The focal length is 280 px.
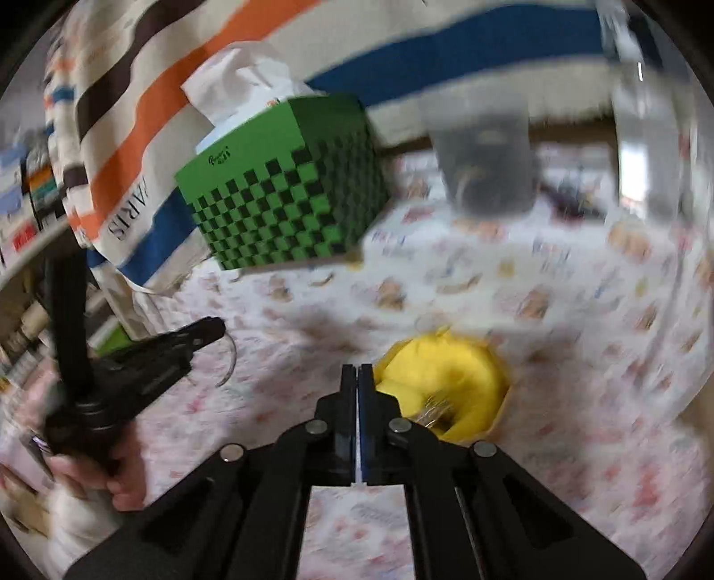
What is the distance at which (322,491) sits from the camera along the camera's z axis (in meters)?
0.19

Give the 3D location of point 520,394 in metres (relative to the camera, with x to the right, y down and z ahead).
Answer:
(0.152, 0.086, 0.208)

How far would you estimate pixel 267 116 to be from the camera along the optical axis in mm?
157

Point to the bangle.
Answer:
[232,364]

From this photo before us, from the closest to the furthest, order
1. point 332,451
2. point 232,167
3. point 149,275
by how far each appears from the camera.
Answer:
1. point 332,451
2. point 232,167
3. point 149,275

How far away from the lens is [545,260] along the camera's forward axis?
163 mm

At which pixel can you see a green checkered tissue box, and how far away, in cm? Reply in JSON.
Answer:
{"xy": [286, 196], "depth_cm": 19.9}

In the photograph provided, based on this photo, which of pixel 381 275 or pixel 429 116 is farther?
pixel 381 275

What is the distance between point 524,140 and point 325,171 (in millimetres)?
155

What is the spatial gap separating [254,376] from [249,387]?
2.1cm

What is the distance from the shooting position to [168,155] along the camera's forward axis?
0.25 meters

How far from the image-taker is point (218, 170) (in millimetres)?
202

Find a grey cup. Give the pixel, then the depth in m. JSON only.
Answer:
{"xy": [487, 170], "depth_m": 0.167}

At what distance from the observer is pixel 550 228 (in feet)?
0.52

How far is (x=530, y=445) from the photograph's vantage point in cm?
16.4

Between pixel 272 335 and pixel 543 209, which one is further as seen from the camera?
pixel 272 335

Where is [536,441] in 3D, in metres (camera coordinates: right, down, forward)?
(0.146, 0.113, 0.164)

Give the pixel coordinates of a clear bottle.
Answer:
(647, 134)

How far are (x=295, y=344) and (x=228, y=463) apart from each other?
31.1cm

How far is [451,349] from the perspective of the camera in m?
0.24

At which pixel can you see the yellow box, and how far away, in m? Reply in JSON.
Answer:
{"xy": [446, 388], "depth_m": 0.222}

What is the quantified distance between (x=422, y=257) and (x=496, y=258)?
0.06 m
